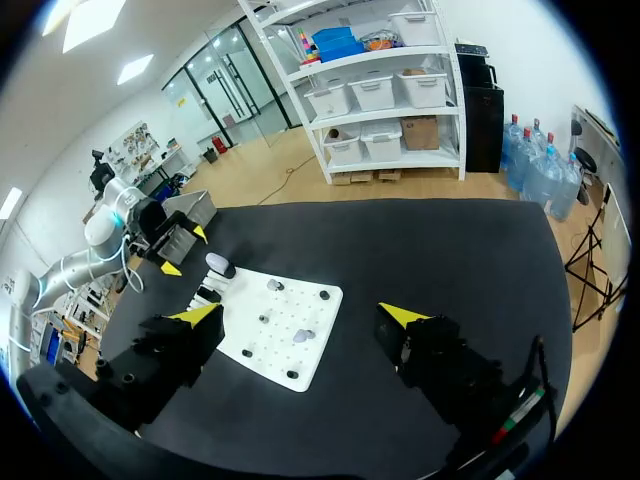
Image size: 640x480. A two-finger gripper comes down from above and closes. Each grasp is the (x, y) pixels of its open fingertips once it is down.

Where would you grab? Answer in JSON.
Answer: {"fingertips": [[268, 297], [286, 279]]}

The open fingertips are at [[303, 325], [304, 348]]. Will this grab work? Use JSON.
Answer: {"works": true}

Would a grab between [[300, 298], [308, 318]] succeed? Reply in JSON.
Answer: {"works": false, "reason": "misses"}

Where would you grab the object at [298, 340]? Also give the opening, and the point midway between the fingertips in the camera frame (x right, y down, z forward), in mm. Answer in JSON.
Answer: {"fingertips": [[299, 326], [309, 347]], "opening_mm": 35, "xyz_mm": [-3, 137, 258]}

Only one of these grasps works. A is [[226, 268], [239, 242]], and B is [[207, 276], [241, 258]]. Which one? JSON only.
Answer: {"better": "B", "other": "finger_hits_object"}

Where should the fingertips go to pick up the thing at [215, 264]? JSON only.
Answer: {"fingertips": [[217, 279], [228, 258]]}

